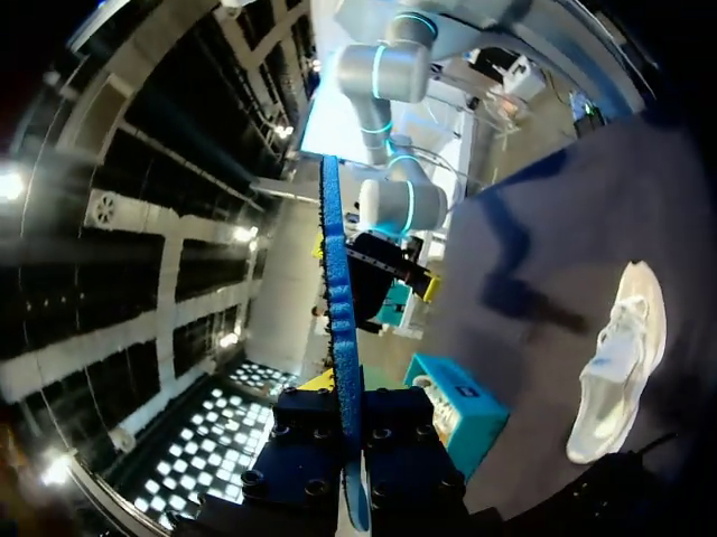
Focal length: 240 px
* **sensor-to-point column 275, row 142 distance (meters):** 6.47
* **estimated depth of point column 542, row 278 (meters):** 0.41
* **camera depth of point column 194, row 137 (meters):** 3.40
* **point column 202, row 319 camera depth (meters):** 5.91
* **depth of point column 230, row 95 (meters):** 3.85
